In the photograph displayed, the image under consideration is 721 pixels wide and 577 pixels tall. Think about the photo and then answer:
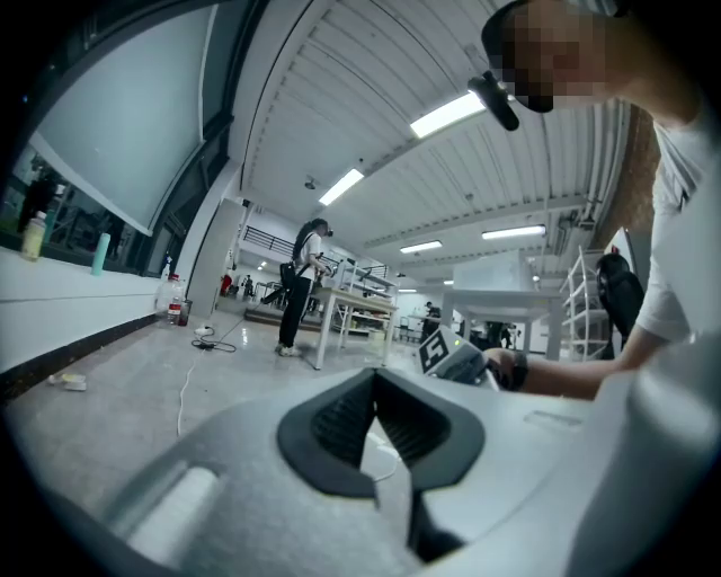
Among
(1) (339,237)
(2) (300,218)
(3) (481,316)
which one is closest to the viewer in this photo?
(3) (481,316)

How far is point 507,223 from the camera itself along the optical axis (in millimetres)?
2691

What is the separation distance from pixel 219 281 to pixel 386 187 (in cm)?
299.3

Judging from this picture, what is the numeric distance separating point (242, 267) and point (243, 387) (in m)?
5.12

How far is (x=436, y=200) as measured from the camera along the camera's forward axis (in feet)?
8.89

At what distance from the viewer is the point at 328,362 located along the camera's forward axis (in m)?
1.60

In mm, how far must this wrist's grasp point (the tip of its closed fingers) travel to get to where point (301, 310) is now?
1588

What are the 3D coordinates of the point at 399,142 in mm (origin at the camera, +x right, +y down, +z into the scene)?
(405, -1867, 1797)

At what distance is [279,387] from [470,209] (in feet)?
11.92

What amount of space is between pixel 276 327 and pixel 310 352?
129.3 centimetres

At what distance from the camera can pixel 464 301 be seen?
0.72 meters

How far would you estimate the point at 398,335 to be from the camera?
4591 millimetres

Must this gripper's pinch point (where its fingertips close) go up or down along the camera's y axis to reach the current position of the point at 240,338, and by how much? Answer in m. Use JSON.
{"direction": "down", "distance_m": 0.504}

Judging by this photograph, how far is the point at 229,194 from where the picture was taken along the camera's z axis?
2.23m

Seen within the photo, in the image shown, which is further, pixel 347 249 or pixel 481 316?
pixel 347 249

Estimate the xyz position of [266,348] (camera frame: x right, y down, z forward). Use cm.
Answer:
(-101.9, 62.4, 151.2)

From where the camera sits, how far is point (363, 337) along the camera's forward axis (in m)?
4.13

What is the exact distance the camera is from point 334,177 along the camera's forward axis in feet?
8.58

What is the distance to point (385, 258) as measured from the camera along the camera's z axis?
4.99 m

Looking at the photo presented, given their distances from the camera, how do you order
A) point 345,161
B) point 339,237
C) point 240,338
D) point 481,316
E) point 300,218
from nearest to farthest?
point 481,316 < point 240,338 < point 345,161 < point 300,218 < point 339,237

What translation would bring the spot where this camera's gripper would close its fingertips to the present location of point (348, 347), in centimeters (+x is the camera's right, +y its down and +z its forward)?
(-30.3, 88.3, 241.7)

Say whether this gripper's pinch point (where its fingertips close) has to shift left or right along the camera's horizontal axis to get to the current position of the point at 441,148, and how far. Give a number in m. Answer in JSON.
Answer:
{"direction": "right", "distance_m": 0.930}

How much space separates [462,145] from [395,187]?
4.103 ft

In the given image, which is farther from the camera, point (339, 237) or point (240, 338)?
point (339, 237)

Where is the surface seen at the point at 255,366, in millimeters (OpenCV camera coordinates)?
(-814, 579, 1036)

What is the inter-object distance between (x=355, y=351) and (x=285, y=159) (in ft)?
10.70

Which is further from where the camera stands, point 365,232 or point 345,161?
point 365,232
